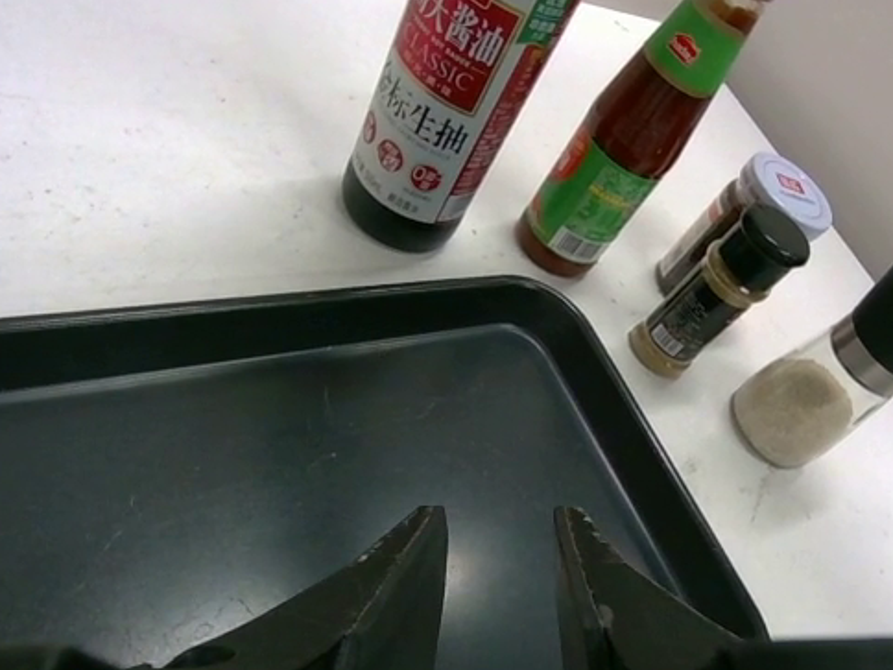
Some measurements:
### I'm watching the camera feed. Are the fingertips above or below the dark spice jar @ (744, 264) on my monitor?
below

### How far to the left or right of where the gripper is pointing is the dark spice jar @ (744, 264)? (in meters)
right 0.119

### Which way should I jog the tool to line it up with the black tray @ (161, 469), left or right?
left

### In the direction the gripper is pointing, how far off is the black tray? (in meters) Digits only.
0.077

